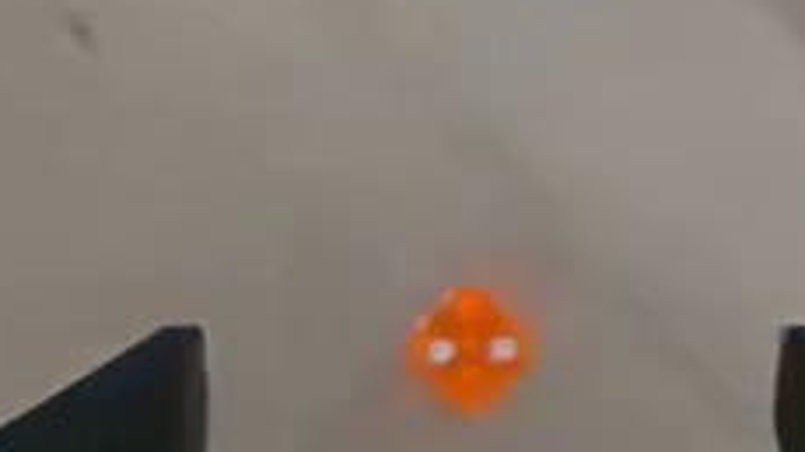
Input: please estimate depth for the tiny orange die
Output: Roughly 16.7 cm
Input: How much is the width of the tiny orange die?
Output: Roughly 1.7 cm
